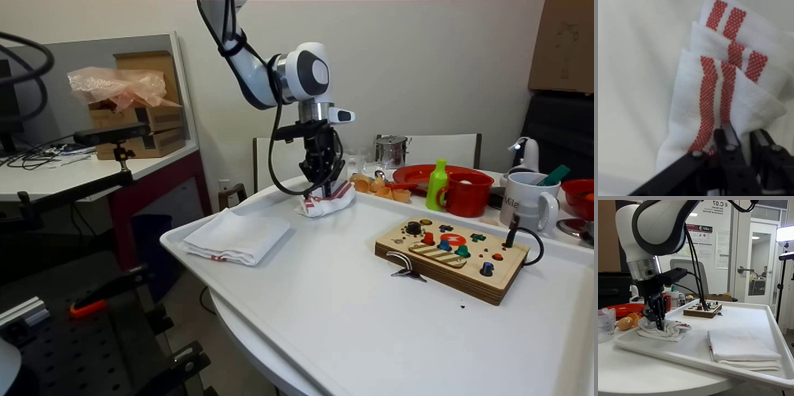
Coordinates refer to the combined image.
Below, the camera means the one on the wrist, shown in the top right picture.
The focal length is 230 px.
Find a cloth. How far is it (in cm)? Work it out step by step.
Location: (686, 103)
Endpoints: (675, 77), (771, 122)
Apparent size = sqrt((771 - 675)^2 + (122 - 77)^2) = 106 px
Physical size: about 7.2 cm
Distance from the camera = focal length * physical size / apparent size = 230 * 7.2 / 106 = 15.6 cm
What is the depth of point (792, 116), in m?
0.174
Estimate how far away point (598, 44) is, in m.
0.197
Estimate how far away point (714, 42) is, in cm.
15.0
